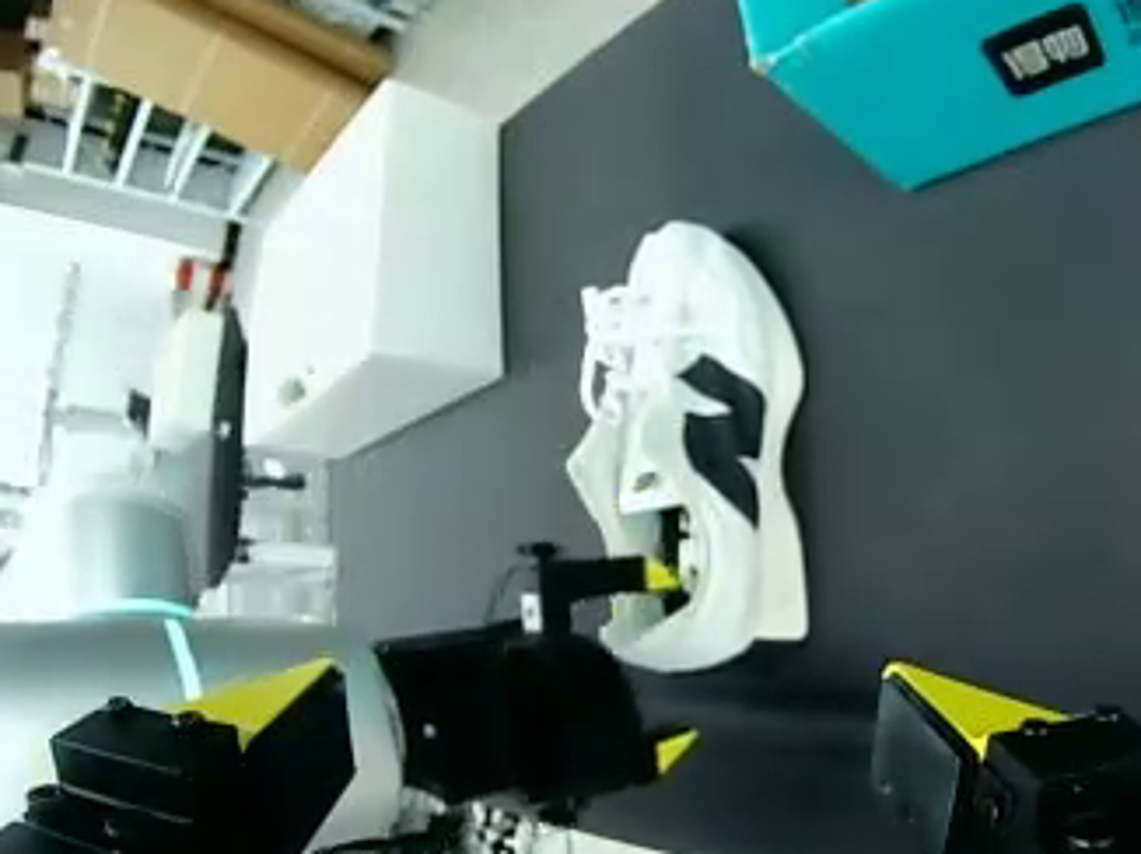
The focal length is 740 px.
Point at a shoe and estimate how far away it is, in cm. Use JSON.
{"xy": [694, 379], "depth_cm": 43.1}
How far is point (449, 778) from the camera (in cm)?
27.0
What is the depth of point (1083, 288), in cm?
33.2
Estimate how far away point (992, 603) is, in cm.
34.7
